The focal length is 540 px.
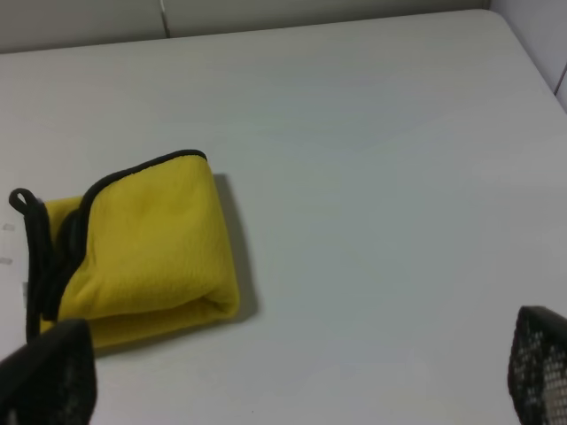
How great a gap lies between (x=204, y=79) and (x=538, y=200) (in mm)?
383

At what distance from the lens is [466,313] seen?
43.1 cm

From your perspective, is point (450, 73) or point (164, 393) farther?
point (450, 73)

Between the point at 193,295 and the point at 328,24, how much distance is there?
44.9cm

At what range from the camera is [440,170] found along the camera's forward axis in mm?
534

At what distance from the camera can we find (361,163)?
0.541m

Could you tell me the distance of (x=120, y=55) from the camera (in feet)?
2.194

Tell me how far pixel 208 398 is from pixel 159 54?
1.453ft

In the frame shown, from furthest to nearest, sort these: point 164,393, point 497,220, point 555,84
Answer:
point 555,84 > point 497,220 > point 164,393

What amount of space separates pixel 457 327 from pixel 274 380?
14.9 centimetres

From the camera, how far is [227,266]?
42.7cm

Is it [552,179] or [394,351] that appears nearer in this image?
[394,351]

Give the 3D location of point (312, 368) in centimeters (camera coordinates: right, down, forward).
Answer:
(2.0, 11.6, 40.3)

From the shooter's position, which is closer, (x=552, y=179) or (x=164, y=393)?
(x=164, y=393)

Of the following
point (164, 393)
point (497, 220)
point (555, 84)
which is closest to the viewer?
point (164, 393)

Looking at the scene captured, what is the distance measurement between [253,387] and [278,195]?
0.189 metres

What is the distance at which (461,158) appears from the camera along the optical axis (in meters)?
0.545

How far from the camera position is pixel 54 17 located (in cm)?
67.1

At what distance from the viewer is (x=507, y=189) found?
51.8 centimetres

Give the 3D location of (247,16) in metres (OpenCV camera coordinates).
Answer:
(-0.049, -0.256, 0.706)

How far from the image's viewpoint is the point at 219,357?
40.9 cm

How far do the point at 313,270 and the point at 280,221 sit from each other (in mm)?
61

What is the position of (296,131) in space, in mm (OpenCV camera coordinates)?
(12, -87, 574)
